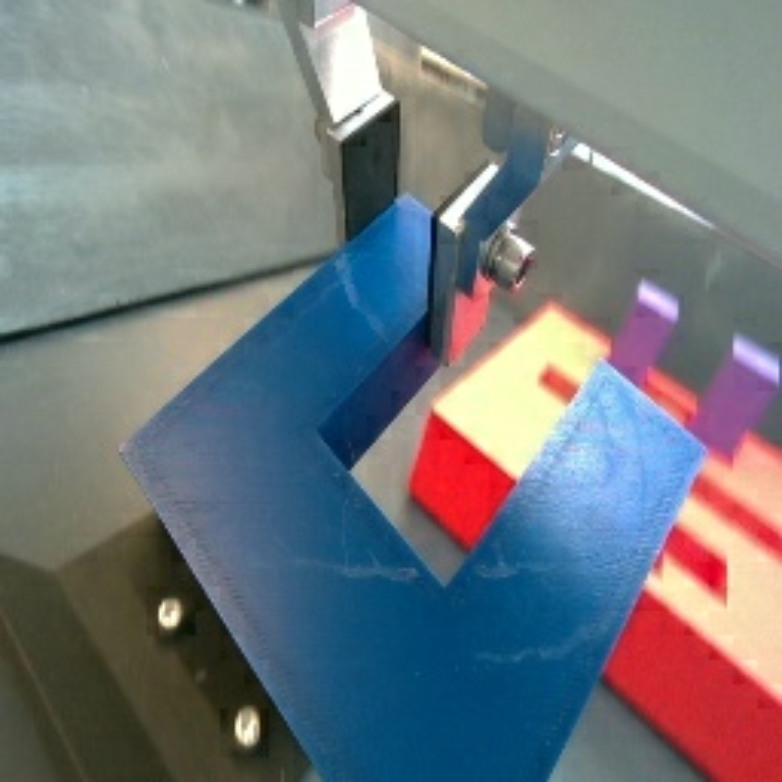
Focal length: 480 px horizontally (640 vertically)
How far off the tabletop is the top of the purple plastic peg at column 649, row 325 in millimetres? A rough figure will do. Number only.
115
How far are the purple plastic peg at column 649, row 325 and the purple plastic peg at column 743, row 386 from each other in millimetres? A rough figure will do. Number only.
68
